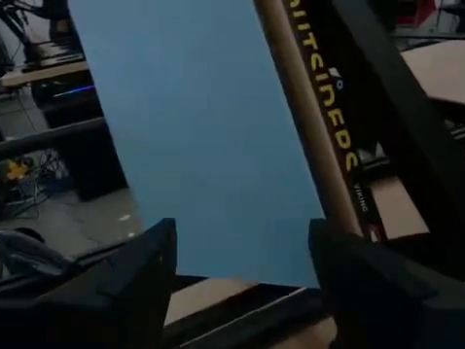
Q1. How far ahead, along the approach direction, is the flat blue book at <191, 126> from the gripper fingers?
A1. 3.1 inches forward.

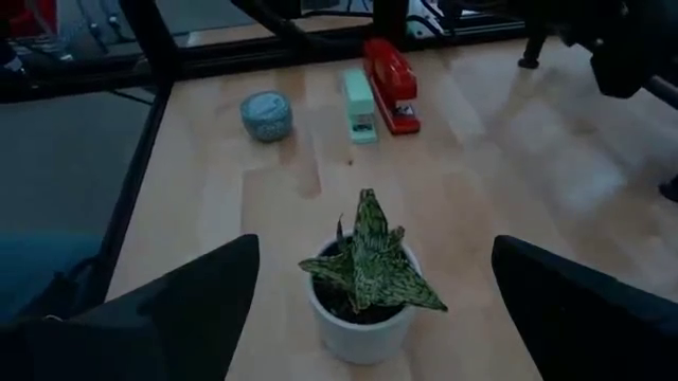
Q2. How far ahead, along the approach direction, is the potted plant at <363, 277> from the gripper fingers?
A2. 3.0 inches forward.

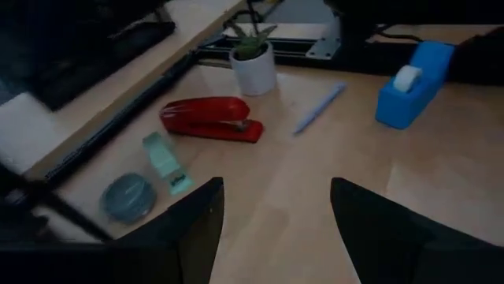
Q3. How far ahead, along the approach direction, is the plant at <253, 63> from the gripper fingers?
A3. 13.7 inches forward.

